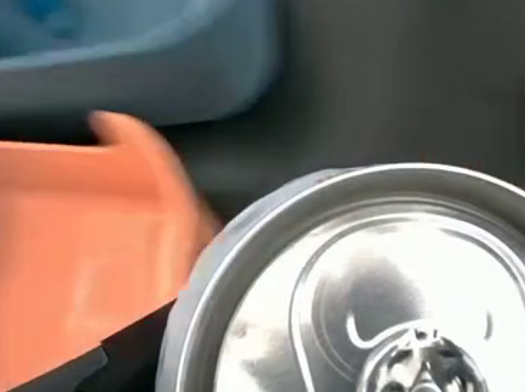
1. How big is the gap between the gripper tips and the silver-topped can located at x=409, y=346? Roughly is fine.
Around 5cm to the silver-topped can located at x=409, y=346.
